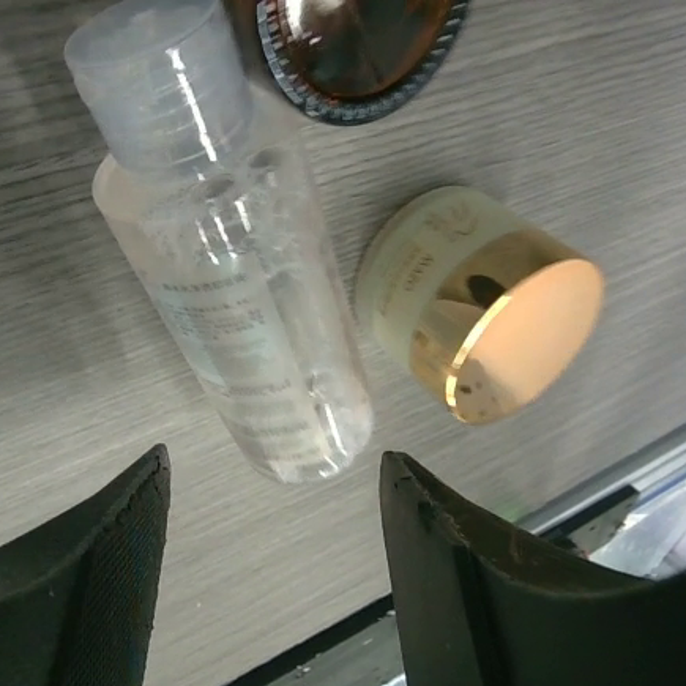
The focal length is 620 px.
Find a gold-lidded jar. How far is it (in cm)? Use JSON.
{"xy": [480, 303], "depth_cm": 15.3}
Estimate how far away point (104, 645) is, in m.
0.09
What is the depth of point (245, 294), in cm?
11.8
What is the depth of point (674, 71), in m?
0.20
